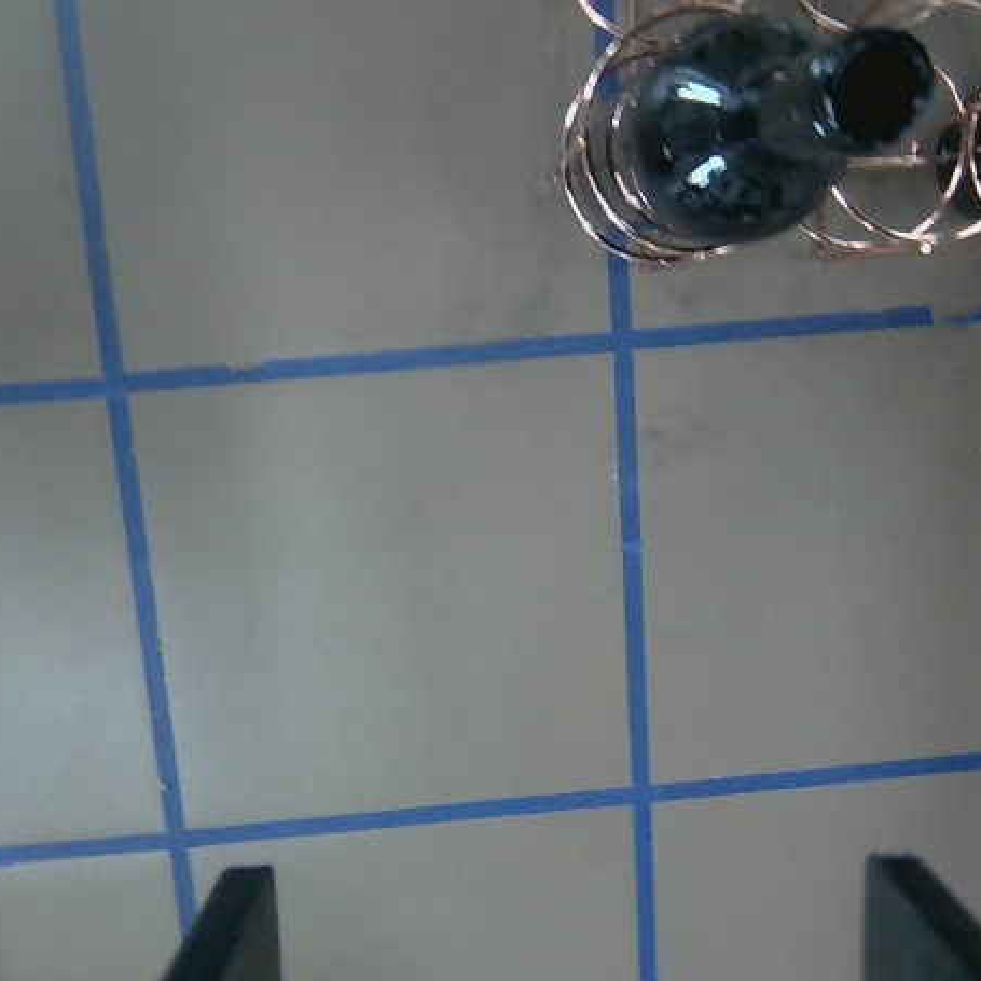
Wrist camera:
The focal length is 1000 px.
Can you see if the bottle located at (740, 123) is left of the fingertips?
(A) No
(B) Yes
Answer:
A
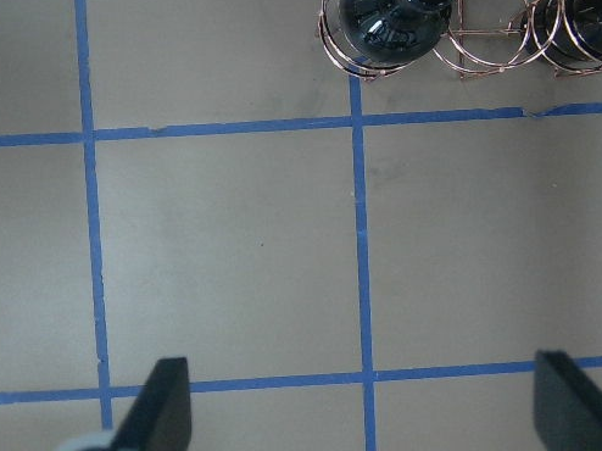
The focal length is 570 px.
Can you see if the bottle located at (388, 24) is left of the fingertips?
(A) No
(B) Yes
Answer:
A
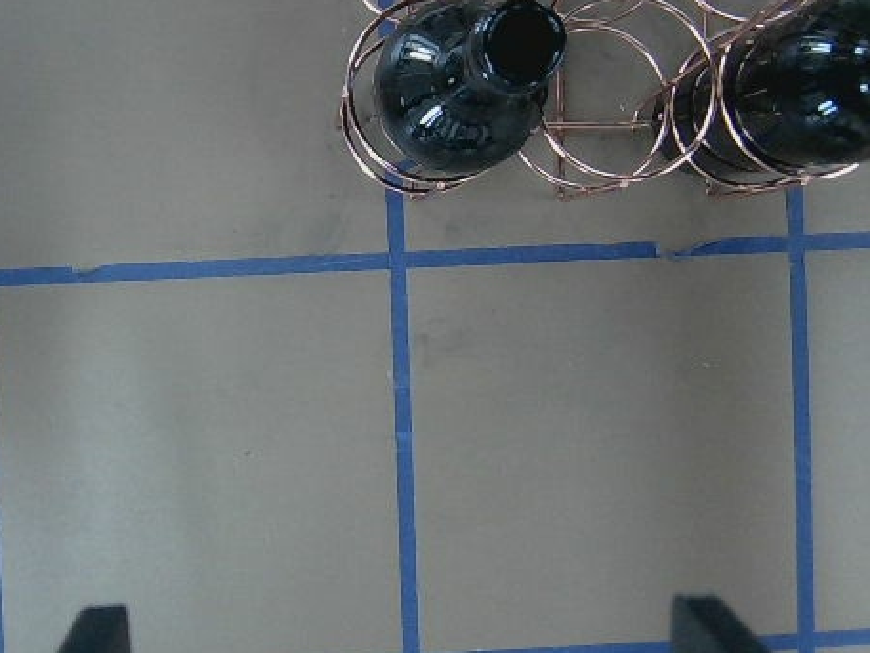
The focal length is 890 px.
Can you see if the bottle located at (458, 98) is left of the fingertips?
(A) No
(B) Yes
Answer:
A
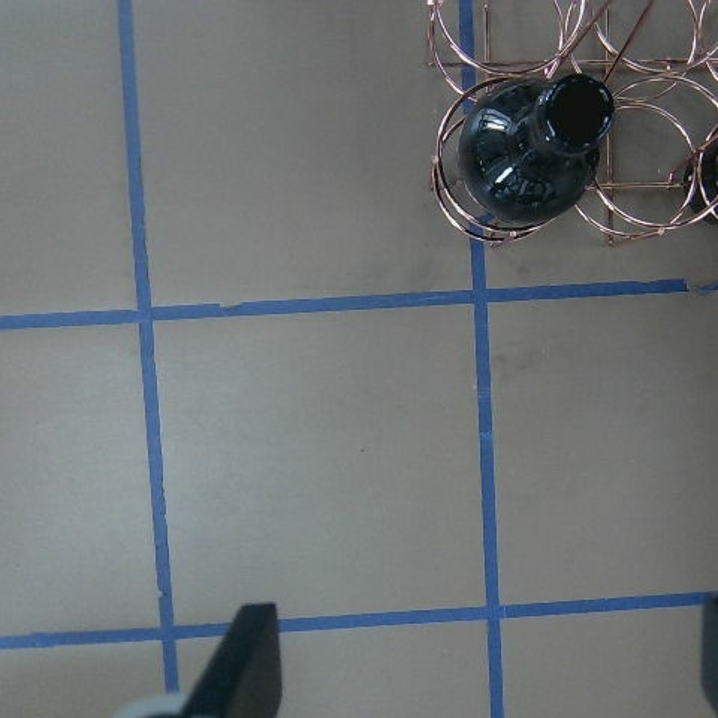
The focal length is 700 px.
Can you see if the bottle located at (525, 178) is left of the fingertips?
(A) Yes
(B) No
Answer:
B
